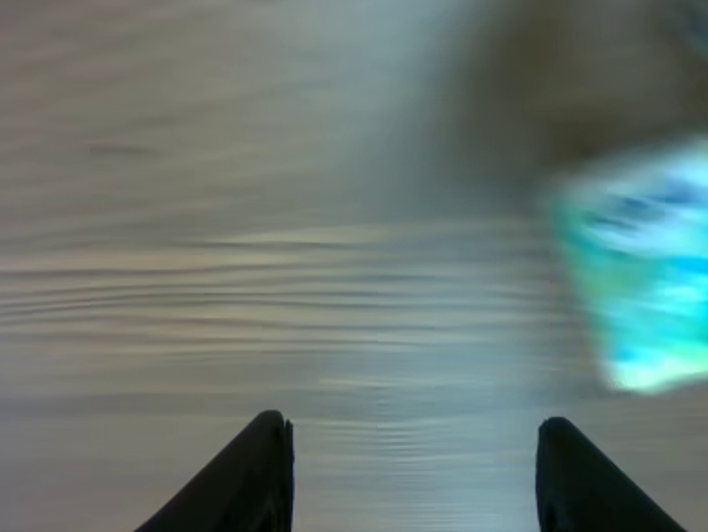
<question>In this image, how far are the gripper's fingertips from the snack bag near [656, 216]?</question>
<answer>Roughly 11cm.</answer>
